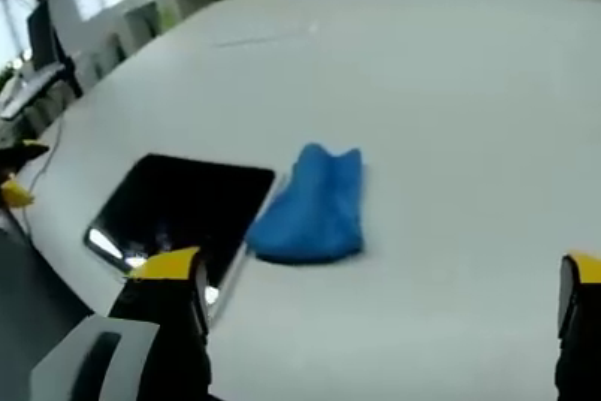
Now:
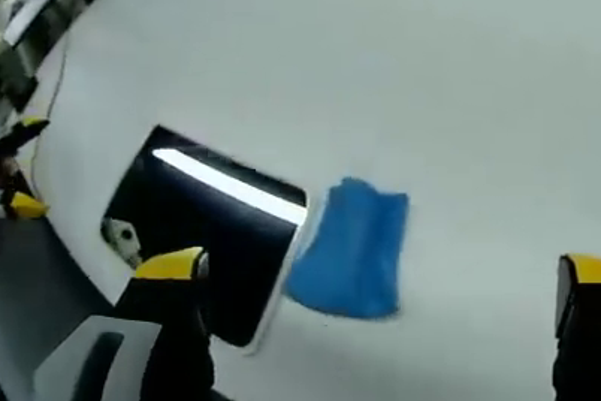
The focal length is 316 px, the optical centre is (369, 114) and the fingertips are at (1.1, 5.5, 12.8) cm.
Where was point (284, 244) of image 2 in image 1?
[251, 215]
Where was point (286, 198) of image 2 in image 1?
[256, 179]
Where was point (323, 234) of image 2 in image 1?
[284, 195]
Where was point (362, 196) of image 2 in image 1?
[318, 152]
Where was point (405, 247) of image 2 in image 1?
[366, 196]
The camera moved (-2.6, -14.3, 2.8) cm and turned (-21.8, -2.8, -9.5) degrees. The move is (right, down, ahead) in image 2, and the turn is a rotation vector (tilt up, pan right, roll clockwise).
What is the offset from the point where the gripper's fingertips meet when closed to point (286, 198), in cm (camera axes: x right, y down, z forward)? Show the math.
Match in image 1: (256, 179)
Lens distortion: small
Without the rotation = (256, 179) rotated by (21.8, 2.8, 9.5) degrees = (274, 40)
Disparity in y = 40 − 198 = -158 px
Pixels from centre = 40 − 114 = -74 px
Depth = (focal length × move down − pixels from centre × move ahead) / disparity = (316 × (-14.3) − (-74) × 2.8) / (-158) = (-4518.8 − (-207.2)) / (-158) = -4311.6 / (-158) = 27.3 cm
Right of the camera ≈ -7.5 cm
Down from the camera ≈ 7.6 cm
From the fingertips = (right, down, depth) − fingertips = (-7.5, 7.6, 27.3) − (1.1, 5.5, 12.8) = (-8.6, 2.1, 14.5) cm
If I closed now, would that point be between the fingertips? no
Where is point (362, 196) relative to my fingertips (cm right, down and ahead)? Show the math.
Match in image 1: (318, 152)
Lens distortion: small
Without the rotation = (318, 152) rotated by (21.8, 2.8, 9.5) degrees = (337, 22)
Disparity in y = 22 − 196 = -174 px
Pixels from centre = 22 − 114 = -92 px
Depth = (focal length × move down − pixels from centre × move ahead) / disparity = (316 × (-14.3) − (-92) × 2.8) / (-174) = (-4518.8 − (-257.6)) / (-174) = -4261.2 / (-174) = 24.5 cm
Right of the camera = (x − centre x) × depth / focal length = (362 − 369) × 24.5 / 316 = -0.5 cm
Down from the camera = (y − centre y) × depth / focal length = (196 − 114) × 24.5 / 316 = 6.4 cm
From the fingertips = (right, down, depth) − fingertips = (-0.5, 6.4, 24.5) − (1.1, 5.5, 12.8) = (-1.6, 0.9, 11.7) cm
If I closed now, would that point be between the fingertips? no
